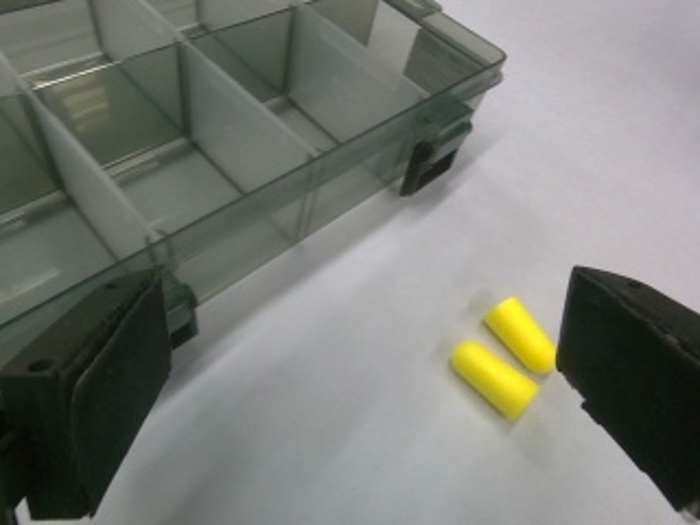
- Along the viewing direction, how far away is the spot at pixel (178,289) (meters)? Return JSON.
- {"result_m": 0.110}
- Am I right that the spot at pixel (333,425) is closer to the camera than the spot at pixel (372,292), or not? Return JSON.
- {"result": true}
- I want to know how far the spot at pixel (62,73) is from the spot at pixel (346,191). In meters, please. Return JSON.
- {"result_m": 0.129}
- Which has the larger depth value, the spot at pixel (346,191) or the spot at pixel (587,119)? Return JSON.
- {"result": "spot at pixel (587,119)"}
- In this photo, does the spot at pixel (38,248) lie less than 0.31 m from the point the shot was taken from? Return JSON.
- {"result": true}
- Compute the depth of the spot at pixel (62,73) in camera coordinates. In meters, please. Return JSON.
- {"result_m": 0.182}
